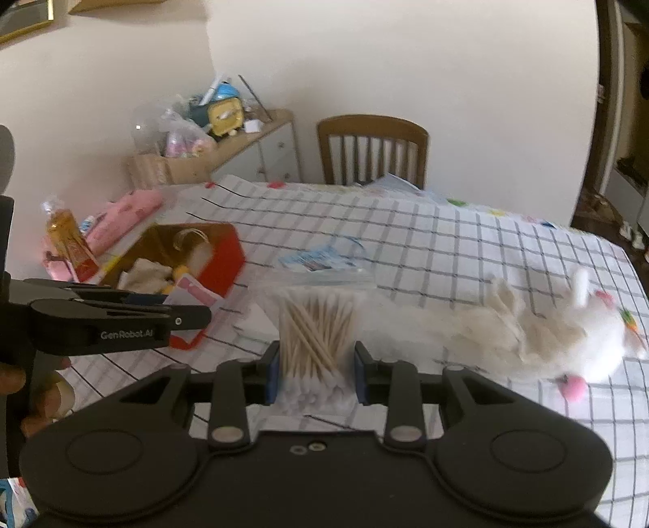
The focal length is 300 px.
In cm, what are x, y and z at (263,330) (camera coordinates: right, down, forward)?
(-6.0, 5.7, 32.3)

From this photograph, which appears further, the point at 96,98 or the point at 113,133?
the point at 113,133

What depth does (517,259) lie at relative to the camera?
38.9 cm

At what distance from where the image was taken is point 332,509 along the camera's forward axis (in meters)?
0.038

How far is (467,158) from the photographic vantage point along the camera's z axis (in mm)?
1034

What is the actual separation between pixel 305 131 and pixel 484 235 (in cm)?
99.1

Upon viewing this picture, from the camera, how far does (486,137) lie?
0.948 meters

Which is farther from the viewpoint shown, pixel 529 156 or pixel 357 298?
pixel 529 156

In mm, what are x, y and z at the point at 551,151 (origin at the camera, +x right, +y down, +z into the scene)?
(933, -505, 860)

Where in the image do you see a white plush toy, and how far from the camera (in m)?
(548,337), 0.247 m

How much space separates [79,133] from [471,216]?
103.4 cm

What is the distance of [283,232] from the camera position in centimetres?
50.3

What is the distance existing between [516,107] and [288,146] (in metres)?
0.936

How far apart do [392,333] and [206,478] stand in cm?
30.2

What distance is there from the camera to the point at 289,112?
113.5 cm

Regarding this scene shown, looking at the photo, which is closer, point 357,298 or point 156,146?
point 357,298

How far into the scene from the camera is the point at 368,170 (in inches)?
45.29

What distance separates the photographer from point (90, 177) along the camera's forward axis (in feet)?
2.255
